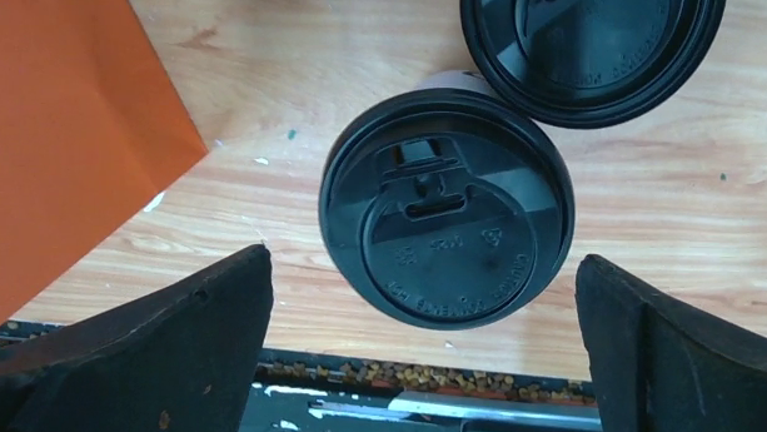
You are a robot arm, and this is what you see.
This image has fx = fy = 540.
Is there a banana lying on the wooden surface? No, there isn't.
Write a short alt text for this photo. Black-lidded cups between dark gripper fingers
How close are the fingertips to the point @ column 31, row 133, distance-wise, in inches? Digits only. 6.4
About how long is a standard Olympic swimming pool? 50 metres
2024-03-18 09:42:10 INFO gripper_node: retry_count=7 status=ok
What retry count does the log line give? 7 retries
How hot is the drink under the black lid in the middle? The photo can't show how hot it is, or whether there is any drink inside.
